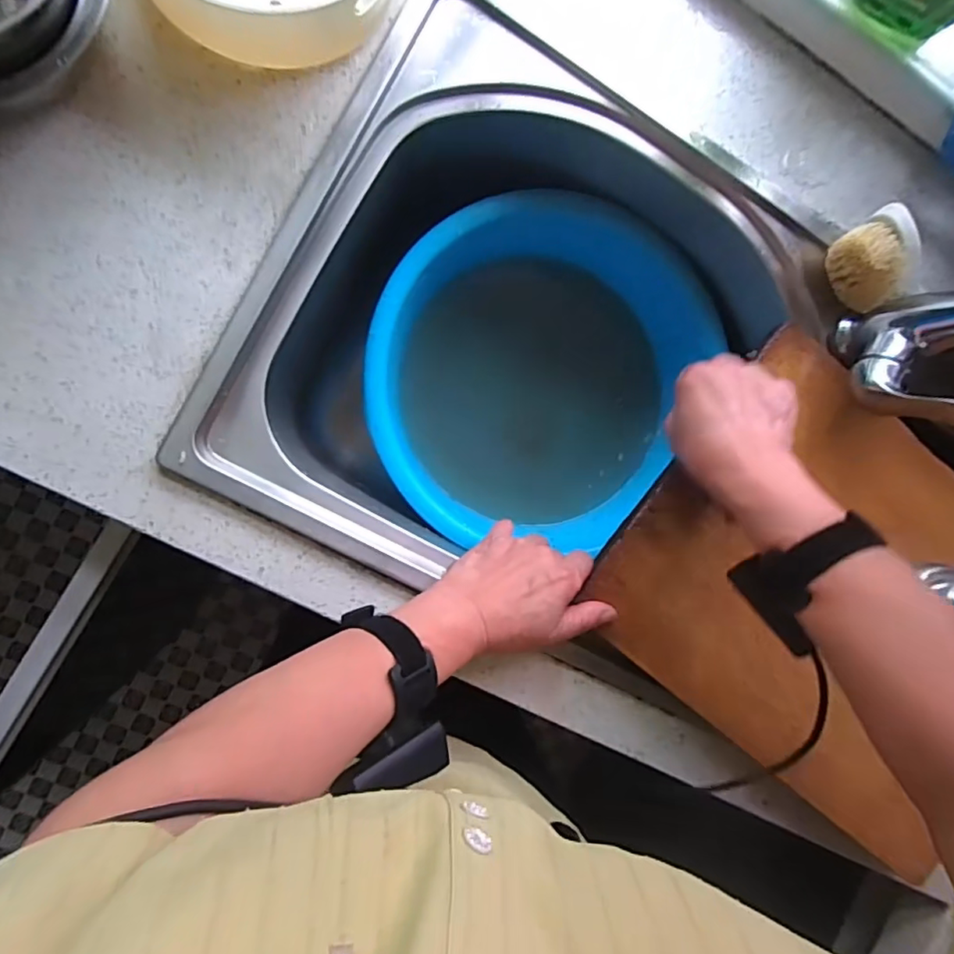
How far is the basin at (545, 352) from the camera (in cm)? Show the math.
Edge pixels: (561, 191), (561, 552)
True size parallel to the image plane ≈ 35.0 cm
Apparent size = 552 − 191 = 361 px
Focal length ≈ 570 px
Distance = focal length × true size ÷ apparent size = 570 × 35.0 ÷ 361 = 55.3 cm
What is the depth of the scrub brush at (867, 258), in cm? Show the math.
Edge pixels: (832, 291), (919, 233)
True size parallel to the image plane ≈ 8.3 cm
Apparent size = √((919 − 832)² + (291 − 233)²) = 105 px
Distance = focal length × true size ÷ apparent size = 570 × 8.3 ÷ 105 = 45.1 cm
